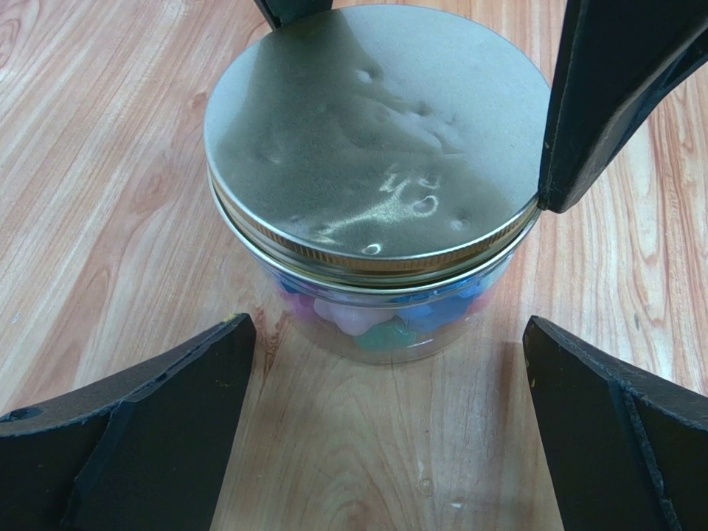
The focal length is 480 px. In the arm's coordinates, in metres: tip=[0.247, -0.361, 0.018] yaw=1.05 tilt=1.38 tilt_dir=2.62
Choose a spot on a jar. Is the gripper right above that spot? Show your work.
Jar: pixel (375, 113)
Where the gripper would land: (388, 331)
Error right in the image ≈ -0.002 m
Error up in the image ≈ 0.027 m
Image right, in the arm's axes = (cos(yaw), sin(yaw)) = (cos(1.05), sin(1.05)) = (0.498, 0.867)
Image up, in the arm's axes = (-sin(yaw), cos(yaw)) = (-0.867, 0.498)
Move = error right * image right + error up * image up = -0.002 * (0.498, 0.867) + 0.027 * (-0.867, 0.498) = (-0.024, 0.012) m
New position = tip + move = (0.247, -0.361) + (-0.024, 0.012) = (0.223, -0.349) m
Distance to move = sqrt((-0.024)^2 + 0.012^2) = 0.027 m
Lined up (within 0.02 m)? 0.027 >= 0.02, so no
